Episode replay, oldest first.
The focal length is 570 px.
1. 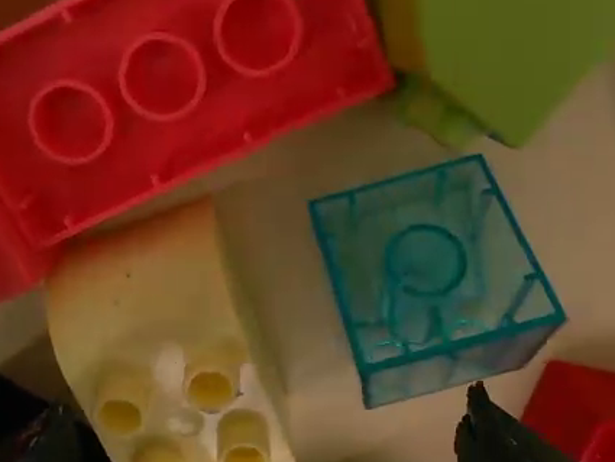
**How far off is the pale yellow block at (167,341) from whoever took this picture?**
96 millimetres.

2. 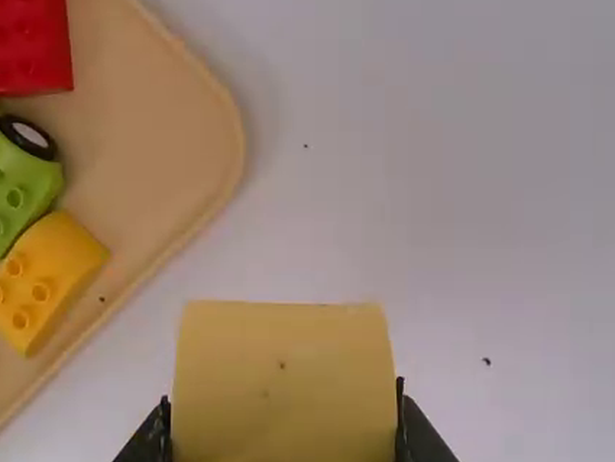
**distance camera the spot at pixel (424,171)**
225 millimetres.

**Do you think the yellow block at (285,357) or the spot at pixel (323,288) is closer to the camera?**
The yellow block at (285,357).

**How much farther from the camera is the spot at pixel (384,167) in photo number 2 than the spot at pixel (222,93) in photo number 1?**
137 millimetres.

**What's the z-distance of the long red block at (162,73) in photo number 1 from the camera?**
88 millimetres.

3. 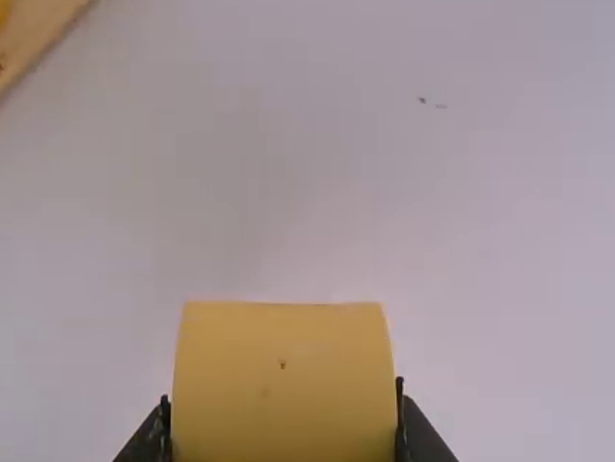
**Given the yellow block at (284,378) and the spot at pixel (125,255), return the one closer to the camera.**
The yellow block at (284,378).

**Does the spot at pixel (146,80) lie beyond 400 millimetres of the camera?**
Nope.

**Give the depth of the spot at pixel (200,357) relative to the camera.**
81 millimetres.

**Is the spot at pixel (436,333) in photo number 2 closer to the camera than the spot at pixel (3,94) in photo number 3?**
Nope.

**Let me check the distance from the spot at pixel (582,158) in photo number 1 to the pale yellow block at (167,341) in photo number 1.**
86 millimetres.

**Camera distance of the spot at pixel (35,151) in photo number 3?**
200 millimetres.

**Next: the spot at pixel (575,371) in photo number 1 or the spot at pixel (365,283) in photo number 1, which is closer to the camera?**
The spot at pixel (365,283) in photo number 1.

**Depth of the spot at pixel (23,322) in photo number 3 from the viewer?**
206 millimetres.

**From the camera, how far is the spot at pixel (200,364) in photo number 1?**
95 millimetres.

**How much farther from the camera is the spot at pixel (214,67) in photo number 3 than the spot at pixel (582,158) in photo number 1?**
93 millimetres.

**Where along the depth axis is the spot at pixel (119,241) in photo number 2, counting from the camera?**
244 millimetres.

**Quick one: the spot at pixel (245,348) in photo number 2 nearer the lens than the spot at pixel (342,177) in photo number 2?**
Yep.

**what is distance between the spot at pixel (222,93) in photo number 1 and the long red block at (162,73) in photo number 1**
10 millimetres.

